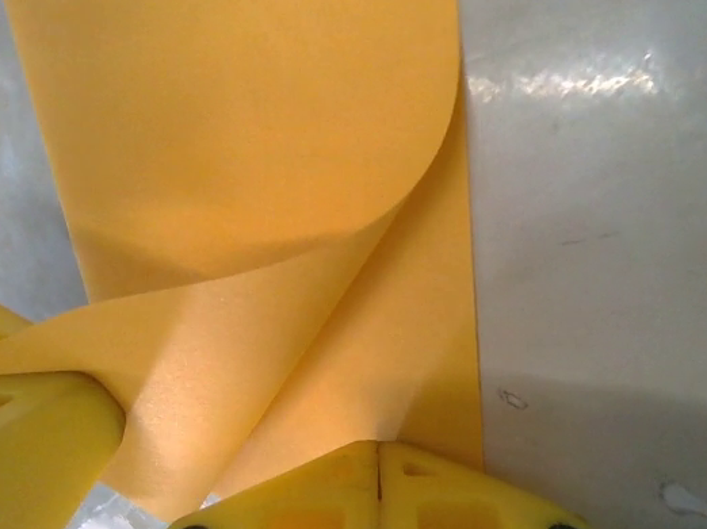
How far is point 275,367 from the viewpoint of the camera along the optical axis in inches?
3.41

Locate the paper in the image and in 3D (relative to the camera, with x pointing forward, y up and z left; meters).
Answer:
(237,114), at (0.086, 0.024, 0.019)

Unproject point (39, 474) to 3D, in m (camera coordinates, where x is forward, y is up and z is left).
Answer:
(0.078, -0.031, 0.046)

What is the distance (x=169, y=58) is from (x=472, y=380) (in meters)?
0.073

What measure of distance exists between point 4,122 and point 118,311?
3.76 inches

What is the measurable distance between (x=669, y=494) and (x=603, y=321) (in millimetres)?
24

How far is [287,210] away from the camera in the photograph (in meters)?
0.086

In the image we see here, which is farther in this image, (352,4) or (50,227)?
(50,227)

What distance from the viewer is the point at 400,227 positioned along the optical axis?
2.93 inches

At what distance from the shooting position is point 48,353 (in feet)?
0.266

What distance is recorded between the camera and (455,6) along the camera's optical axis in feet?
0.202

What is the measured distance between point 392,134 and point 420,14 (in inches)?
0.59

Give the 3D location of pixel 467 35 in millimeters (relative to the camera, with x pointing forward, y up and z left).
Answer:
(62, 27, -13)

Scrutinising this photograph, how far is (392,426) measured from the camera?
0.285ft

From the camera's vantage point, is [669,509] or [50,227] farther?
[50,227]

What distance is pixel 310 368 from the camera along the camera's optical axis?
92mm

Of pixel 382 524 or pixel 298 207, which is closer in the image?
pixel 382 524

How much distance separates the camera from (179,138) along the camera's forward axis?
0.097 meters
